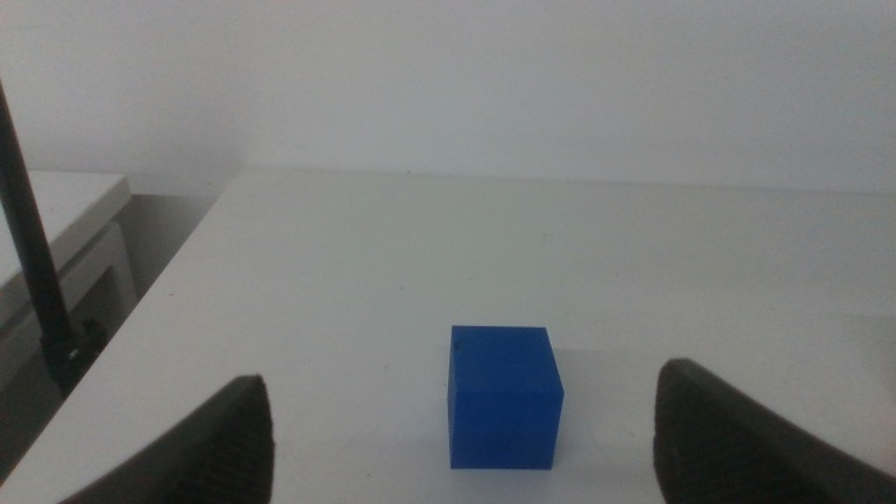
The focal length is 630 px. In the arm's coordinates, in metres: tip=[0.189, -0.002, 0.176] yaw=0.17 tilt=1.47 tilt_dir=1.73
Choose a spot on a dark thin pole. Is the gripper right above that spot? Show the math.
Dark thin pole: pixel (37, 259)
Where the gripper would land: below the image
Offset right in the image ≈ -0.276 m
Offset up in the image ≈ 0.294 m
Image right, in the arm's axes = (cos(yaw), sin(yaw)) = (cos(0.17), sin(0.17)) = (0.986, 0.169)
Image up, in the arm's axes = (-sin(yaw), cos(yaw)) = (-0.169, 0.986)
Move = offset right * image right + offset up * image up = -0.276 * (0.986, 0.169) + 0.294 * (-0.169, 0.986) = (-0.322, 0.243) m
Goal = tip + move = (0.189, -0.002) + (-0.322, 0.243) = (-0.133, 0.241) m
Distance to move = sqrt((-0.322)^2 + 0.243^2) = 0.403 m
Lined up (within 0.02 m)? 0.403 >= 0.02, so no
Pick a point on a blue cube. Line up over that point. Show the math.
Blue cube: pixel (504, 396)
Where the gripper would land: below the image
Offset right in the image ≈ 0.025 m
Offset up in the image ≈ 0.131 m
Image right, in the arm's axes = (cos(yaw), sin(yaw)) = (cos(0.17), sin(0.17)) = (0.986, 0.169)
Image up, in the arm's axes = (-sin(yaw), cos(yaw)) = (-0.169, 0.986)
Move = offset right * image right + offset up * image up = 0.025 * (0.986, 0.169) + 0.131 * (-0.169, 0.986) = (0.003, 0.133) m
Goal = tip + move = (0.189, -0.002) + (0.003, 0.133) = (0.192, 0.131) m
Distance to move = sqrt(0.003^2 + 0.133^2) = 0.133 m
Lined up to begin with (within 0.02 m)? 0.133 >= 0.02, so no
